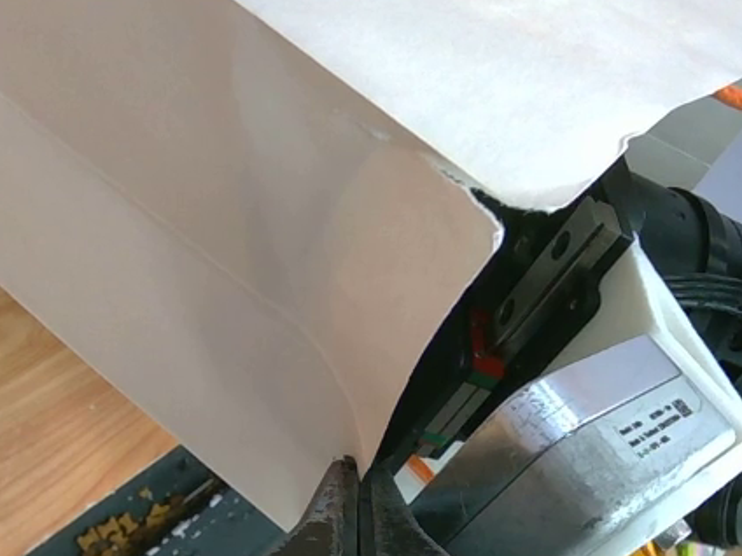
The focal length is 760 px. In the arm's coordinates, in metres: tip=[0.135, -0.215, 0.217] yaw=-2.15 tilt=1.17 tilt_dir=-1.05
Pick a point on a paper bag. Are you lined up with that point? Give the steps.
Paper bag: pixel (196, 139)
Spot straight below the gripper: (360, 475)
Gap right in the picture: about -0.039 m
Gap up in the picture: about 0.057 m
Picture right, in the arm's axes = (cos(yaw), sin(yaw)) = (cos(-2.15), sin(-2.15)) = (-0.547, -0.837)
Picture up, in the arm's axes = (-sin(yaw), cos(yaw)) = (0.837, -0.547)
Move = gap right * picture right + gap up * picture up = -0.039 * (-0.547, -0.837) + 0.057 * (0.837, -0.547) = (0.069, 0.001) m
New position = tip + move = (0.135, -0.215) + (0.069, 0.001) = (0.204, -0.214) m
Distance to move = sqrt(0.069^2 + 0.001^2) = 0.069 m
Lined up (within 0.02 m)? 0.069 >= 0.02, so no
